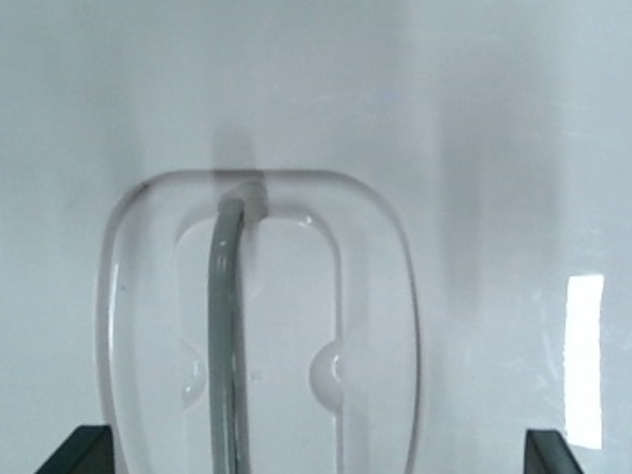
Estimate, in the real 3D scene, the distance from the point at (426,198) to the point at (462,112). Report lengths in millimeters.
The distance separating the point at (426,198) and the point at (462,112) is roughly 26 mm.
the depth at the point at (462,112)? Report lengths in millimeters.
The camera sees the point at (462,112) at a depth of 187 mm.
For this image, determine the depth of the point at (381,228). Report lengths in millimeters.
Along the camera's viewing axis, the point at (381,228) is 200 mm out.
